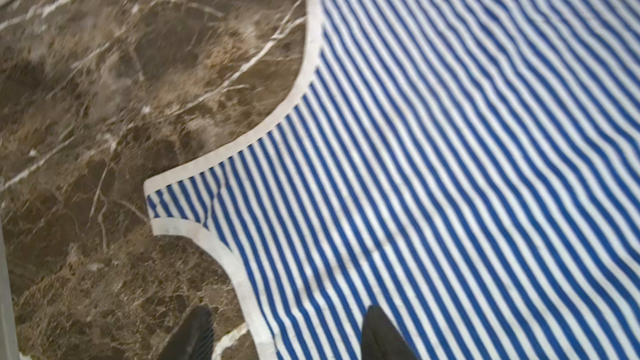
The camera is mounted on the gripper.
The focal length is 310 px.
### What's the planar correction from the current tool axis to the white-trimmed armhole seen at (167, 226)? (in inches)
left 3.8 in, down 3.1 in

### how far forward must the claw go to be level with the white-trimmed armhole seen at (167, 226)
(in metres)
approx. 0.134 m

